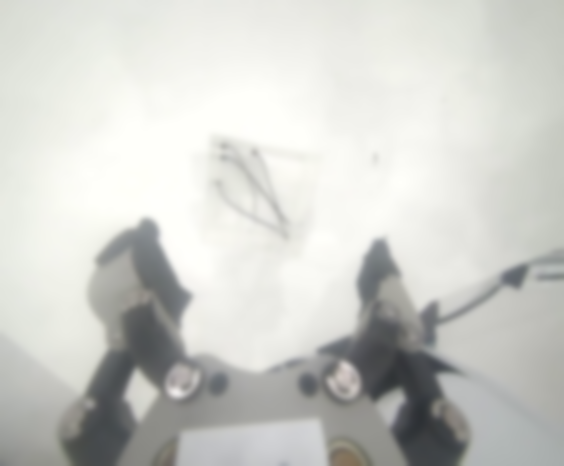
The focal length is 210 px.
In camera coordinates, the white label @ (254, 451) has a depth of 2 in.
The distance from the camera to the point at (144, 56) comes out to 7 in.
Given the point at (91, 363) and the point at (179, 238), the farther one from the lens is the point at (91, 363).
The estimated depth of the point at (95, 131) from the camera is 7 in.
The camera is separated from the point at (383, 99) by 8 in.
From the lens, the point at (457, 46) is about 8 in away.
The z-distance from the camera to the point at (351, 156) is 9 in.
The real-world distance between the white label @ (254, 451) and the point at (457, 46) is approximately 12 in.
